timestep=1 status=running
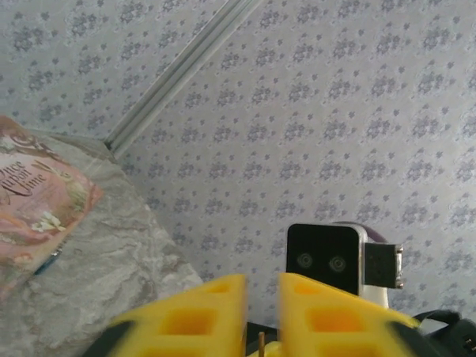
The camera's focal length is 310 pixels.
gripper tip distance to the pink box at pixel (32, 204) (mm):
388
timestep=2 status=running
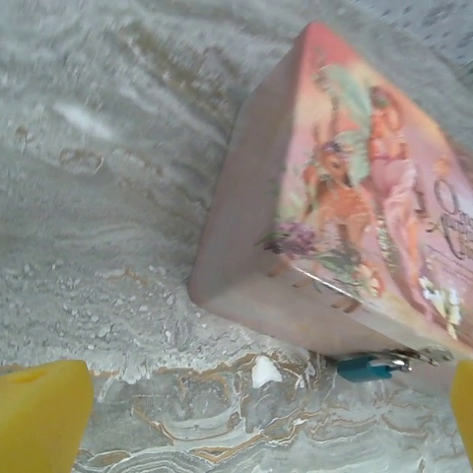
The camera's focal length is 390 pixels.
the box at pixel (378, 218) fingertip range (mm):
134
